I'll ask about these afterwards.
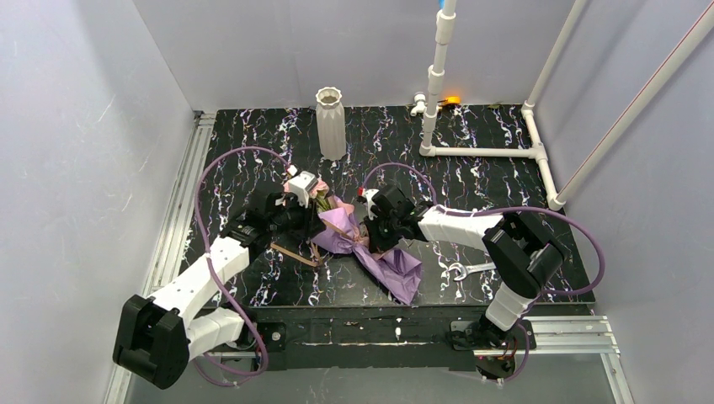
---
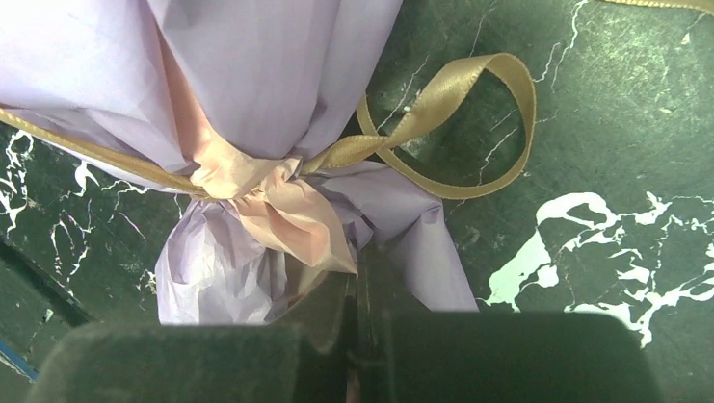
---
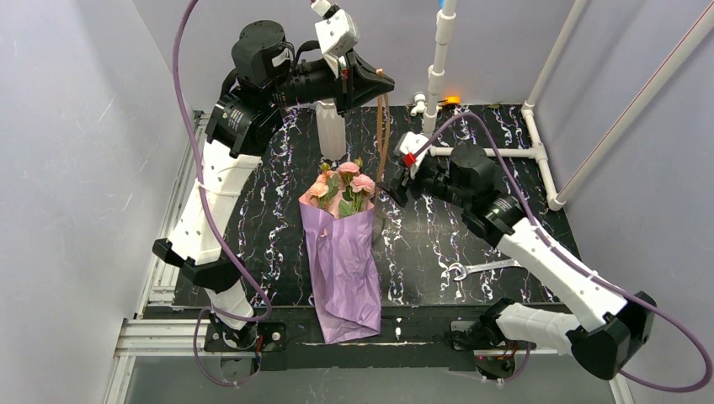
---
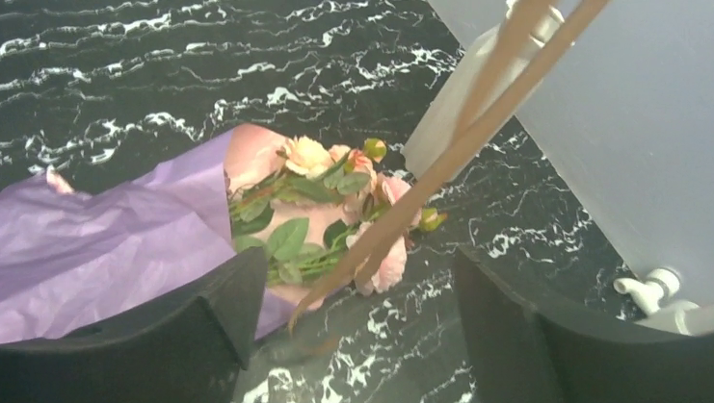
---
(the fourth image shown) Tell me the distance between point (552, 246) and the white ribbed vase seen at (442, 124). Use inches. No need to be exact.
10
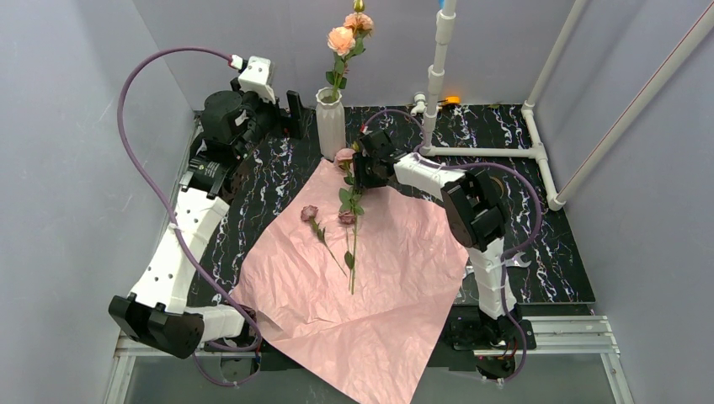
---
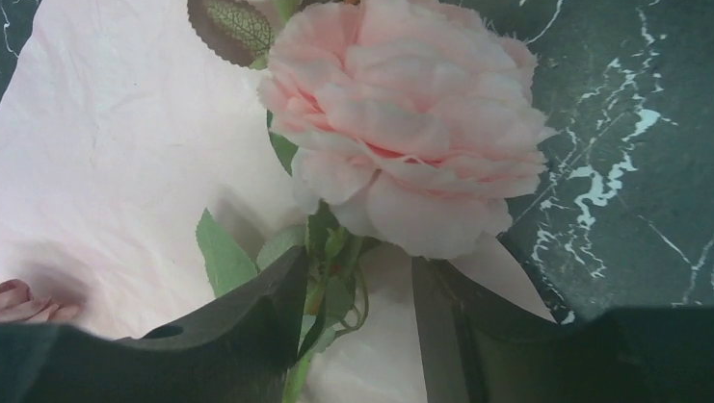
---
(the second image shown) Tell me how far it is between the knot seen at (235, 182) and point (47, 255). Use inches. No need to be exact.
7
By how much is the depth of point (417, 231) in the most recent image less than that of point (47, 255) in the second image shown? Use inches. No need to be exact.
5
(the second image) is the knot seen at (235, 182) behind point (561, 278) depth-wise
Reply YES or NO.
NO
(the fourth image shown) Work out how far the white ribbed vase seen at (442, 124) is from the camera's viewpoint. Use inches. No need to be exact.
18
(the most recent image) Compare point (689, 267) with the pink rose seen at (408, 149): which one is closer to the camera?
pink rose seen at (408, 149)
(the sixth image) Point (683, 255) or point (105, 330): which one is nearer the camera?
point (683, 255)
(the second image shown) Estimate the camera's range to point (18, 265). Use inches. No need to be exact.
9
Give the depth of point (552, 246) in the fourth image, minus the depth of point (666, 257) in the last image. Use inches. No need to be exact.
17
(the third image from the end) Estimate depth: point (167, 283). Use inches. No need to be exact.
12
